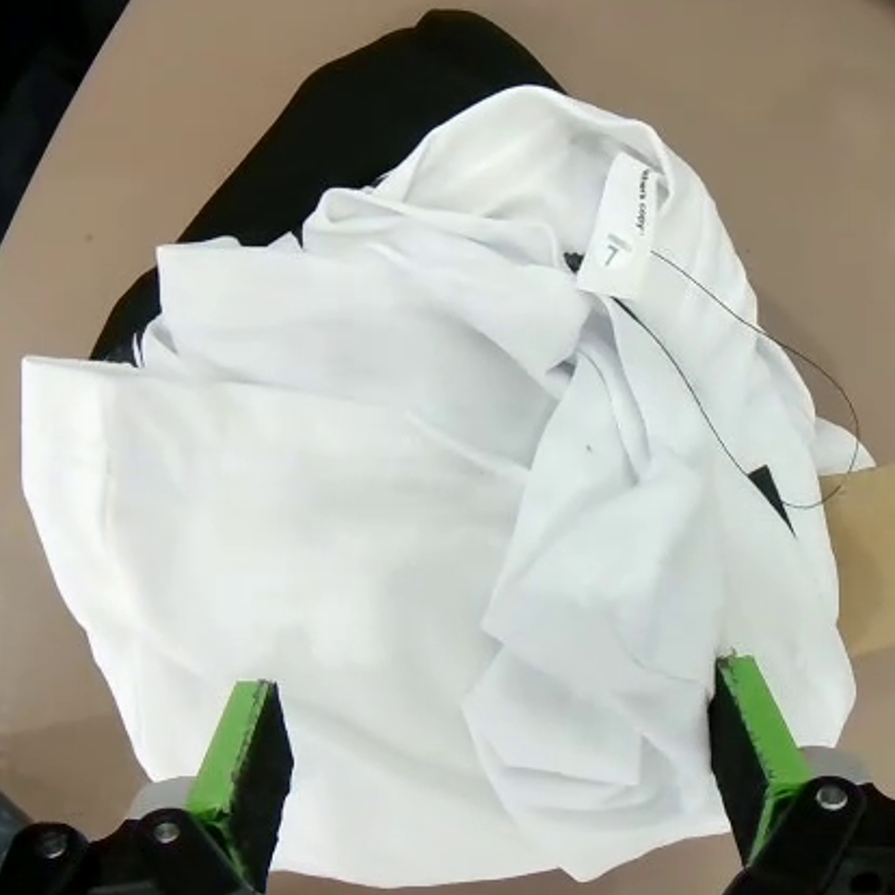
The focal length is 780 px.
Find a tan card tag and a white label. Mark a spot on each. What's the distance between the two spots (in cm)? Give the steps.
Tan card tag: at (876, 554), depth ~ 20.5 cm
White label: at (617, 245), depth ~ 17.1 cm
Offset in the image plane ~ 11.3 cm
Depth offset = 20.5 - 17.1 = 3.4 cm
Straight-line distance = sqrt(offset in the image plane**2 + depth offset**2) = sqrt(11.3**2 + 3.4**2) = 11.8 cm
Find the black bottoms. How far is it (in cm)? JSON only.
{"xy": [385, 91], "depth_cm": 23.1}
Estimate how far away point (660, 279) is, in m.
0.172
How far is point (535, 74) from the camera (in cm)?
23.6
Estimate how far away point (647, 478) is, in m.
0.160
